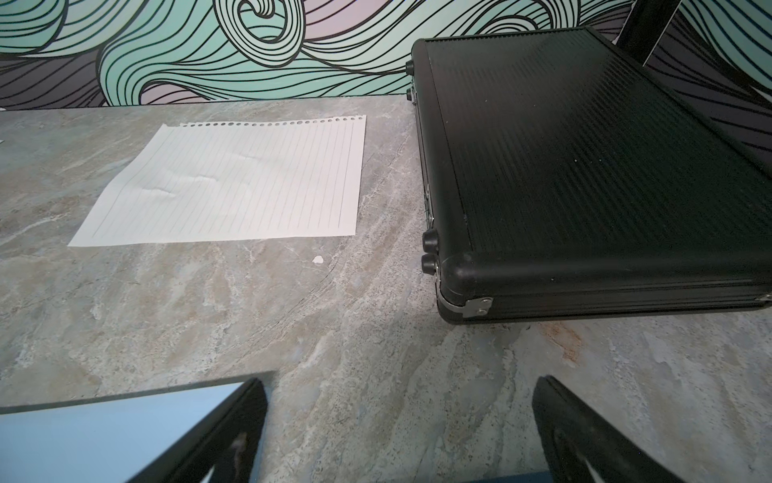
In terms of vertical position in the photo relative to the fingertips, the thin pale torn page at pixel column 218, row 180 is further up.
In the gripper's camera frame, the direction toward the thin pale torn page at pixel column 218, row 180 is up.
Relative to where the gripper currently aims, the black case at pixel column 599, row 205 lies 11.9 cm to the right and 3.4 cm up.
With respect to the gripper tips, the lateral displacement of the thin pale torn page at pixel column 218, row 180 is 17.5 cm to the left.
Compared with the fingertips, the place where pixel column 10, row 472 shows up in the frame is lower.
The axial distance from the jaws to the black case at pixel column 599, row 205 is 8.6 cm.
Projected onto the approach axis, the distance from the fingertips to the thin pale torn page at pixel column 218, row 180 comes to 20.4 cm.
